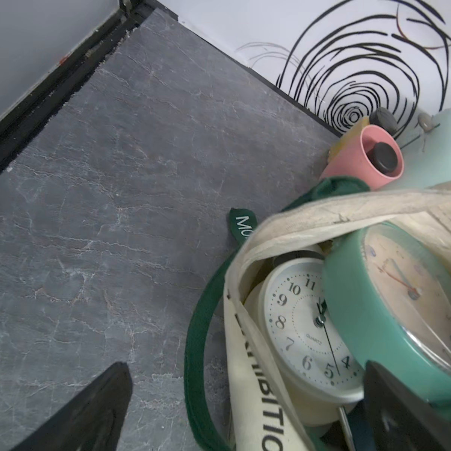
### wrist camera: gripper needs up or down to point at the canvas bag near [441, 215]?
Up.

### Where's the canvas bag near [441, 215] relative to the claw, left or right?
Right.

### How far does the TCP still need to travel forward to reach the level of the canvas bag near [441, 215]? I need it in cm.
9.1 centimetres.

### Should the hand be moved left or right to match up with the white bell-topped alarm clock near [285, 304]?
Right.

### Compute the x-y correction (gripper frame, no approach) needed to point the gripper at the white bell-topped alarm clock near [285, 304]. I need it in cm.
Right 2.7 centimetres, down 3.9 centimetres.

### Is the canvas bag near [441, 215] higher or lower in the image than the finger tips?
Higher.

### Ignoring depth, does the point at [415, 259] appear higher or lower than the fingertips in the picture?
Higher.

